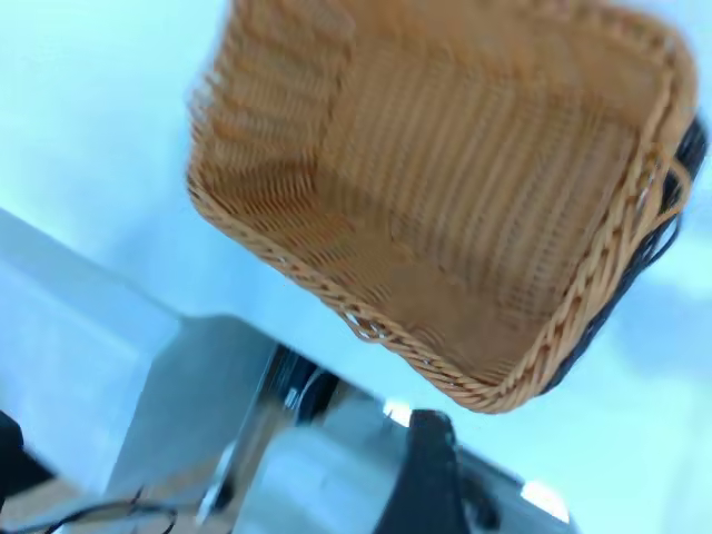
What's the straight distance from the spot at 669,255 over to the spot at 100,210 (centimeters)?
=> I'd say 53.3 cm.
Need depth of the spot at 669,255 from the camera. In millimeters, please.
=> Roughly 453 mm from the viewpoint.
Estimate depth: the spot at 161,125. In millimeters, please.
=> Around 657 mm.
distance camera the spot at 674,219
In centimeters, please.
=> It's about 44.7 cm away.
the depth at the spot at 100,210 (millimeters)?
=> It's roughly 702 mm from the lens.
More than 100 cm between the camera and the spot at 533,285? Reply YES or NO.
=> NO.
